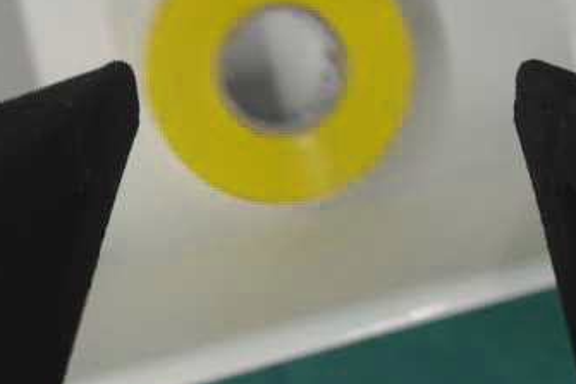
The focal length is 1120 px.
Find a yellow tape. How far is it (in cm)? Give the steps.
Pixel: (281, 66)
Opposite edges: (147, 68), (411, 68)
Span in the image = 411 - 147 = 264 px
Physical span ≈ 7.2 cm
Distance from the camera = focal length · physical span / span in the image = 1120 · 7.2 / 264 = 30.5 cm
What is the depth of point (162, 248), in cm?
31.7
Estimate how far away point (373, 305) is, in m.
0.29
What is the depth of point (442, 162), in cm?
33.3
